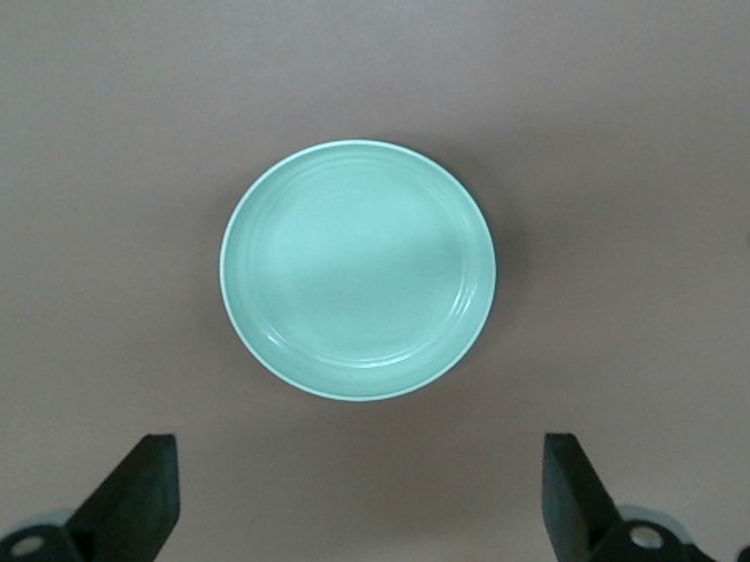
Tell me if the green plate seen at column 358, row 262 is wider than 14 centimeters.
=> yep
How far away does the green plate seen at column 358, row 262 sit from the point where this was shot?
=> roughly 46.9 centimeters
